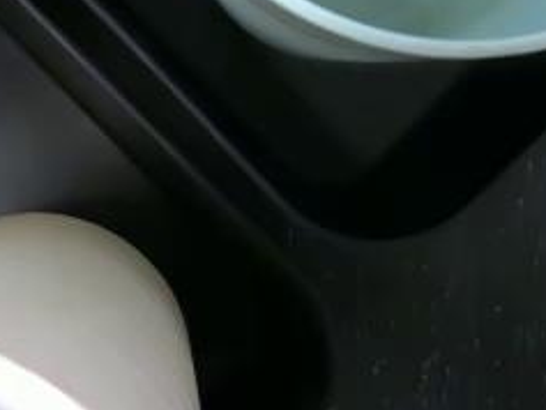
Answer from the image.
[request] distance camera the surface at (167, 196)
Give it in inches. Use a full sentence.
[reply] Relative to the camera, the surface at (167, 196) sits at a depth of 6.3 inches.
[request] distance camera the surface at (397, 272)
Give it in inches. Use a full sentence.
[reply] Relative to the camera, the surface at (397, 272) sits at a depth of 6.5 inches.
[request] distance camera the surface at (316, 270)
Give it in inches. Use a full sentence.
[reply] Relative to the camera, the surface at (316, 270) sits at a depth of 6.4 inches.
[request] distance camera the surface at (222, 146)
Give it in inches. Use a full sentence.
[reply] Relative to the camera, the surface at (222, 146) sits at a depth of 6.3 inches.
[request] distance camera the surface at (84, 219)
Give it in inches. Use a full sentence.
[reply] Relative to the camera, the surface at (84, 219) sits at a depth of 6.2 inches.
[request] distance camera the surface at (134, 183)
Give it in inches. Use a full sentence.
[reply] Relative to the camera, the surface at (134, 183) sits at a depth of 6.3 inches.
